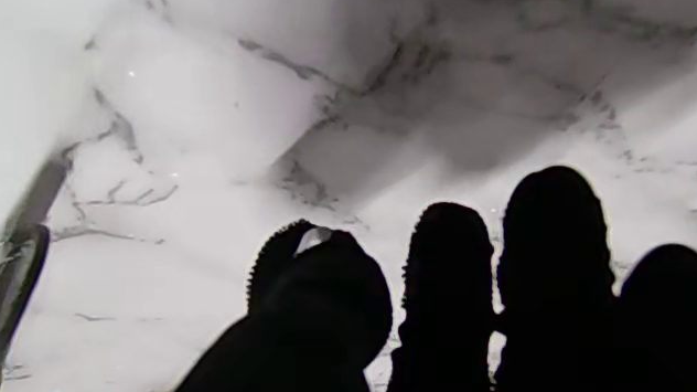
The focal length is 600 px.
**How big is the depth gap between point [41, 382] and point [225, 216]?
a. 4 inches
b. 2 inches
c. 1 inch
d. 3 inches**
d.

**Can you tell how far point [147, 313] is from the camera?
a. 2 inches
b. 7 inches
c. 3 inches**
b.

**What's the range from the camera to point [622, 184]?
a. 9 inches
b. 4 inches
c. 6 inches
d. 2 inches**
c.

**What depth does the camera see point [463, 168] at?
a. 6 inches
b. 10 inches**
a.

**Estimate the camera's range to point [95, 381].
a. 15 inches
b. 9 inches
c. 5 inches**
b.

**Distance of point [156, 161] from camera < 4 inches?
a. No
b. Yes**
a.

